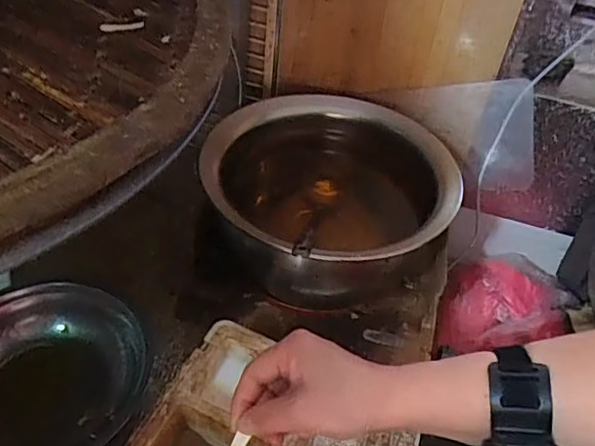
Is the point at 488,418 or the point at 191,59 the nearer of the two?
the point at 191,59

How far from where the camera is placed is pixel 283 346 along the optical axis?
1.267ft

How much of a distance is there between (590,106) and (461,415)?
434mm

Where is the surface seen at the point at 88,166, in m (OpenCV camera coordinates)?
(-0.089, -0.024, 0.237)

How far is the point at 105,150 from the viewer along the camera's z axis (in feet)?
0.797

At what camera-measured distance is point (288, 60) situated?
692mm

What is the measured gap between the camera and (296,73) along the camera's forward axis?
0.706 meters

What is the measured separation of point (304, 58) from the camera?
2.283ft

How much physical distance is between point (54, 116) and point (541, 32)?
23.03 inches

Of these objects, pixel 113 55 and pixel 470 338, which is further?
pixel 470 338

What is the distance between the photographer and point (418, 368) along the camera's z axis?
0.375 metres

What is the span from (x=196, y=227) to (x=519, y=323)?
1.351 feet

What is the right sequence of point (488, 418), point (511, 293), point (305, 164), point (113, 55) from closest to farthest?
1. point (113, 55)
2. point (488, 418)
3. point (305, 164)
4. point (511, 293)

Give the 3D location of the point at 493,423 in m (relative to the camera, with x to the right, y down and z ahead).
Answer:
(0.124, 0.126, 0.351)

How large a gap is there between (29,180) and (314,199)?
0.440 meters

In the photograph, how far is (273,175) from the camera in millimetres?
631

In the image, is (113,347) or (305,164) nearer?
(113,347)

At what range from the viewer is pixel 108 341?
1.801ft

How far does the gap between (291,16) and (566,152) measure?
0.367 m

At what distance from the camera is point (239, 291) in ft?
2.027

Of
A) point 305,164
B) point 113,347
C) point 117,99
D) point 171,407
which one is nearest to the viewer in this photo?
point 117,99

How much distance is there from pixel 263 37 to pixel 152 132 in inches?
17.28

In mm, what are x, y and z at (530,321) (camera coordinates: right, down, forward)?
(288, 122, 688)
